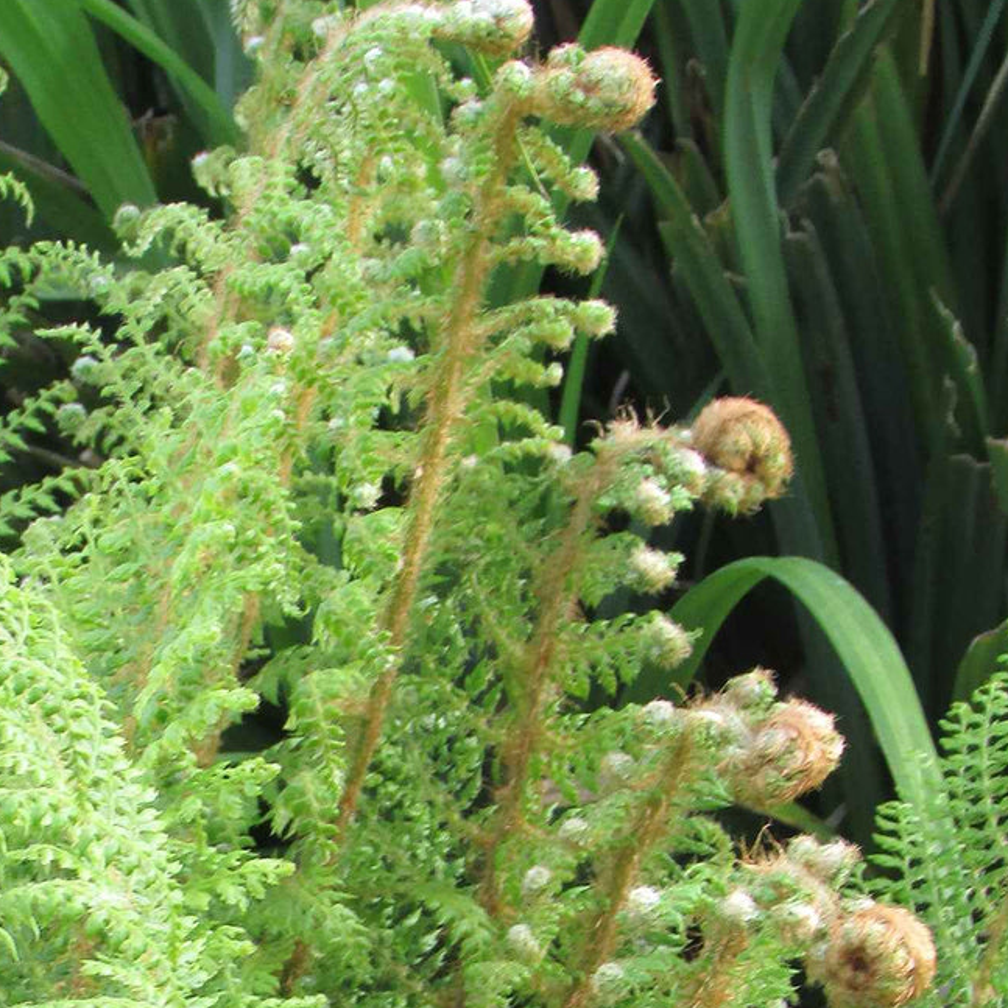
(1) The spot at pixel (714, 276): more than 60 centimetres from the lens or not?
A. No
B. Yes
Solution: B. Yes
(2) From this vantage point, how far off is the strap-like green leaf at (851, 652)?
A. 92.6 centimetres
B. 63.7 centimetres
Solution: A. 92.6 centimetres
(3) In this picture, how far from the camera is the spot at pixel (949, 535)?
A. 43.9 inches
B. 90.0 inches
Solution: A. 43.9 inches
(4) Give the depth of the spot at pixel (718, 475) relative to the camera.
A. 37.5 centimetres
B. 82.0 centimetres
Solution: B. 82.0 centimetres
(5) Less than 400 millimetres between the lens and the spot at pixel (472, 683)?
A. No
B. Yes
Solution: A. No
